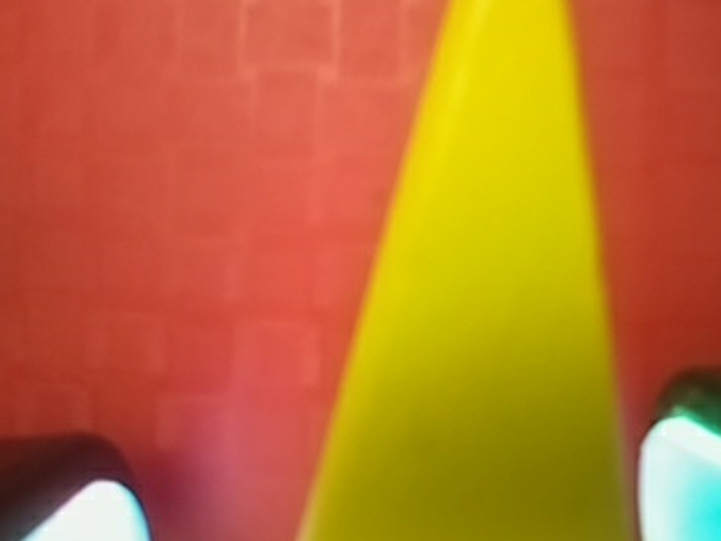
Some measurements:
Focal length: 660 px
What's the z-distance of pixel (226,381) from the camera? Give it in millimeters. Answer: 84
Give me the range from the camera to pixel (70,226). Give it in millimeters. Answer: 85
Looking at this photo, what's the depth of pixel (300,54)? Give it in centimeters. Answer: 8.1
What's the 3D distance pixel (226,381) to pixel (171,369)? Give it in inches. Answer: 0.3
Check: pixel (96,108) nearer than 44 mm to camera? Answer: No.
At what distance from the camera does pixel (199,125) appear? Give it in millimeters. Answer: 83
